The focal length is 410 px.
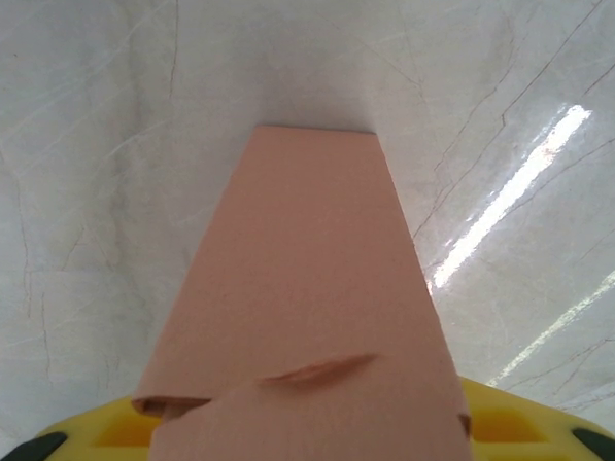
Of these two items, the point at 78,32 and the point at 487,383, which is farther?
the point at 487,383

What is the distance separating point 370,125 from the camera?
0.427 ft

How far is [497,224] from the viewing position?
0.475 ft

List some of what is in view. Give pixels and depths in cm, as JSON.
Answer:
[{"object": "paper box", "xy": [313, 296], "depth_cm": 6.9}]

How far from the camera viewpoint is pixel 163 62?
125 millimetres

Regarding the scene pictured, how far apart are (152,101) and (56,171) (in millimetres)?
50

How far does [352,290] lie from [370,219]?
0.93 inches

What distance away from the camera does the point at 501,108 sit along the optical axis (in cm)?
12.4

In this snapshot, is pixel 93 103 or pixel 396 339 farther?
pixel 93 103

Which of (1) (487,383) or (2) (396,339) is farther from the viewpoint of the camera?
(1) (487,383)

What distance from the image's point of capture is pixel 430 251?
0.503ft

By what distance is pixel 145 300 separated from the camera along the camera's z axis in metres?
0.179

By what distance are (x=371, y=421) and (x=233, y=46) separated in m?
0.110

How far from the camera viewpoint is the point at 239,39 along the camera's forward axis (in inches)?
4.73

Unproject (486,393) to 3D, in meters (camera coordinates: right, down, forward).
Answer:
(0.033, 0.030, 0.073)

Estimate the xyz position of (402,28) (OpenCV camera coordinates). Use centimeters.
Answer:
(2.7, -5.8, 11.5)

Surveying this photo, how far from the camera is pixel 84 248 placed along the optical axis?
0.166 meters
